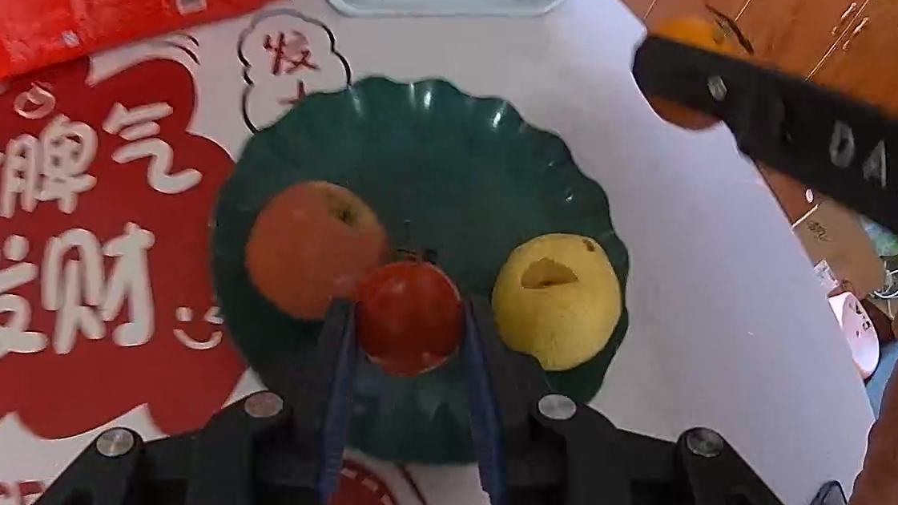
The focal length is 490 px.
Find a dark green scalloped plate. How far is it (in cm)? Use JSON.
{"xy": [459, 179], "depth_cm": 31.3}
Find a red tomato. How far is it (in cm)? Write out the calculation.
Position in the image: (410, 320)
Endpoints: (355, 321), (463, 314)
Size in pixels = √((463 − 355)² + (321 − 314)²) = 108 px
Physical size ≈ 2.6 cm
Distance = focal length × physical size / size in pixels = 490 × 2.6 / 108 = 11.8 cm
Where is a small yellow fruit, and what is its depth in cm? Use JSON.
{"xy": [557, 295], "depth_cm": 22.2}
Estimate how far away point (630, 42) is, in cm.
47.8
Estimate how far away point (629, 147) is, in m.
0.380
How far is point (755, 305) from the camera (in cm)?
31.5
